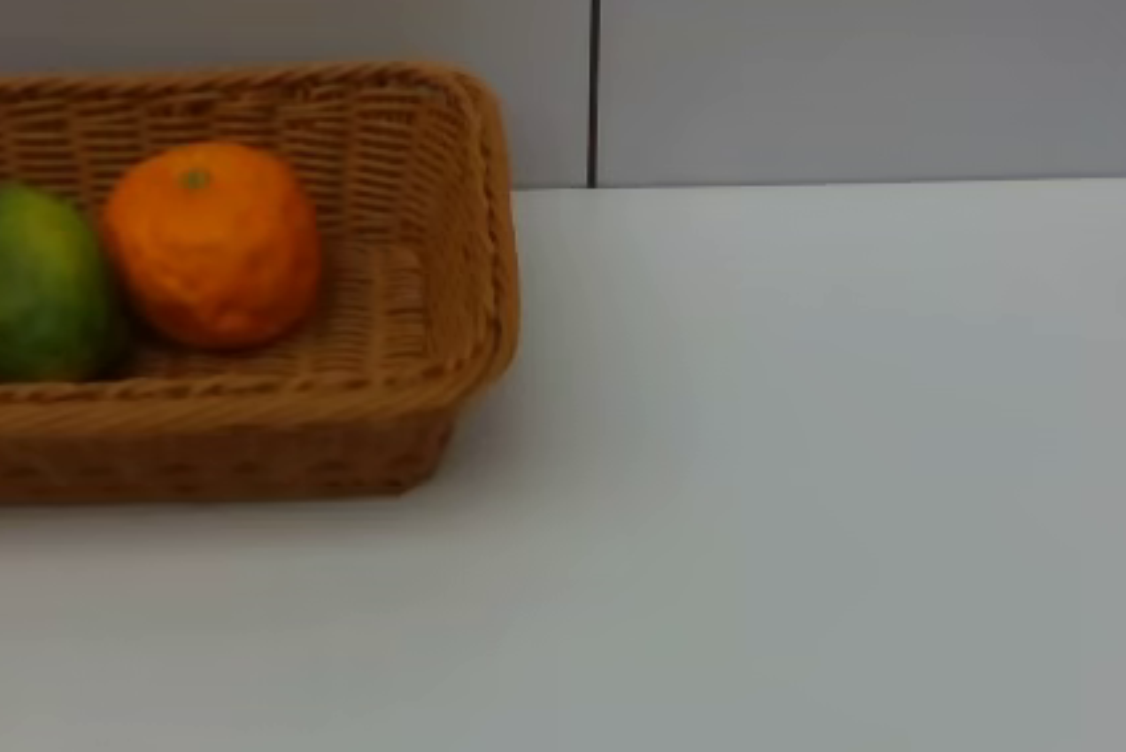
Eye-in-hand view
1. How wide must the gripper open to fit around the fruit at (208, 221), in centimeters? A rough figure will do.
Roughly 7 centimeters.
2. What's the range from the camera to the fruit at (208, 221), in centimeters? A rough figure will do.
Roughly 54 centimeters.
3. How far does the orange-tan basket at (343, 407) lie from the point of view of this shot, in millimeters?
Roughly 474 millimeters.
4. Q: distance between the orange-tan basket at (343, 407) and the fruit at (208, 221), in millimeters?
Roughly 107 millimeters.
